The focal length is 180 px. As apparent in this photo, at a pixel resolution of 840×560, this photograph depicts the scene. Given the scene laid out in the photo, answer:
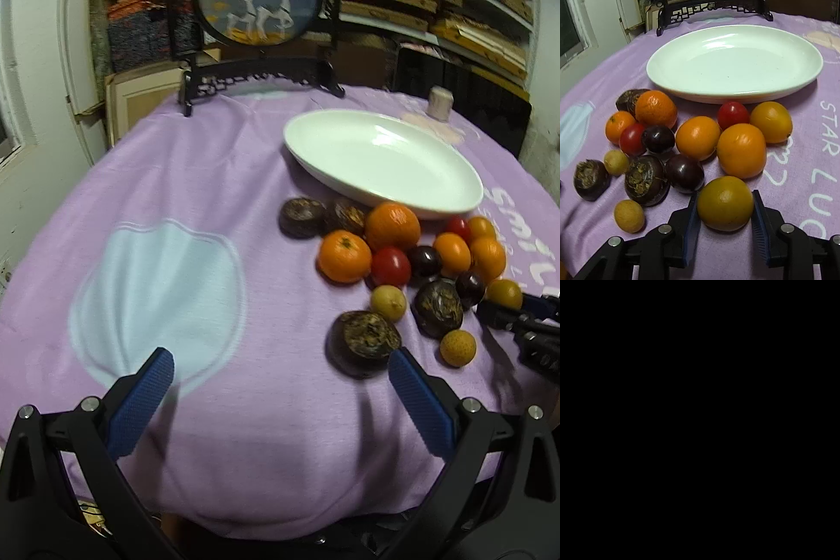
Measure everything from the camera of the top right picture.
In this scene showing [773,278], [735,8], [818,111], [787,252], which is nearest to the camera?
[787,252]

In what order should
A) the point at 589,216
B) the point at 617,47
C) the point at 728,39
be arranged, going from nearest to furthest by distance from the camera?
1. the point at 589,216
2. the point at 728,39
3. the point at 617,47

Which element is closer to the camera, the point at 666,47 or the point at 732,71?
the point at 732,71

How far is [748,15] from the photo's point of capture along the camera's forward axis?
50.7 centimetres

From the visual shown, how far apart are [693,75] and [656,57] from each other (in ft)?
0.250

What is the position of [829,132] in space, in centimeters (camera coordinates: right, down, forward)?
(12.8, -1.0, 14.1)

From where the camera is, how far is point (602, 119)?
22.2 centimetres

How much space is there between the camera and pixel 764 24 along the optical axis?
0.417 m

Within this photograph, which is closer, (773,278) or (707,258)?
(773,278)

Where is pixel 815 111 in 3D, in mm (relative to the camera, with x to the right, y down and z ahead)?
(127, -34, 163)

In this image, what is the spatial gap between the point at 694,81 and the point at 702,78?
11mm

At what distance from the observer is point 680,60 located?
277 mm

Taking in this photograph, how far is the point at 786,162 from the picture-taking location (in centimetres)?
13.4

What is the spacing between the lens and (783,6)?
820 mm

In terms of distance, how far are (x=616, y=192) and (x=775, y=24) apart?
0.567 meters

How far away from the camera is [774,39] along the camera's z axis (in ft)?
0.873

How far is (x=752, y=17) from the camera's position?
1.586 ft

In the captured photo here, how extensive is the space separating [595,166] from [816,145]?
0.209 metres

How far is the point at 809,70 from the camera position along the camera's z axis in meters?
0.181

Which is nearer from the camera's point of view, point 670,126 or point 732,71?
point 670,126

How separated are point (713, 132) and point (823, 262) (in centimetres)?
11.5

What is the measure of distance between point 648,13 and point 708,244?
167.9 cm

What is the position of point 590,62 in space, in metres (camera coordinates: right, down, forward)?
(-0.853, -0.586, 1.048)
